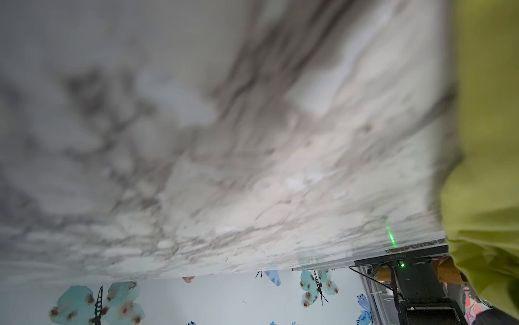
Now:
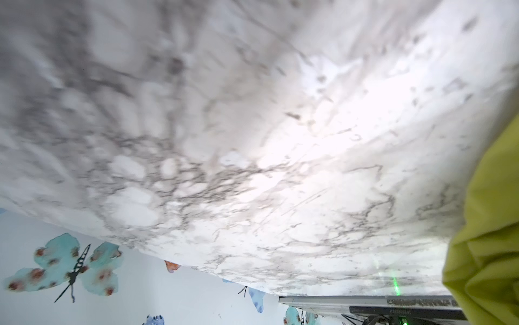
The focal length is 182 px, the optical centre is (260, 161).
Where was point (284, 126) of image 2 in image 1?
moved
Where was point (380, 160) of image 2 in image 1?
moved
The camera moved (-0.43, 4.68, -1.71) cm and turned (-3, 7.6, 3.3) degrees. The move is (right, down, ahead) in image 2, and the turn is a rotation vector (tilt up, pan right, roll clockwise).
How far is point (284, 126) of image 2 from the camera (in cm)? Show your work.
In image 1: it moved, so can't triangulate
Estimated depth ≈ 6.2 cm
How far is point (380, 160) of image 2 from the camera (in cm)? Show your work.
In image 1: it moved, so can't triangulate
Estimated depth ≈ 6.7 cm
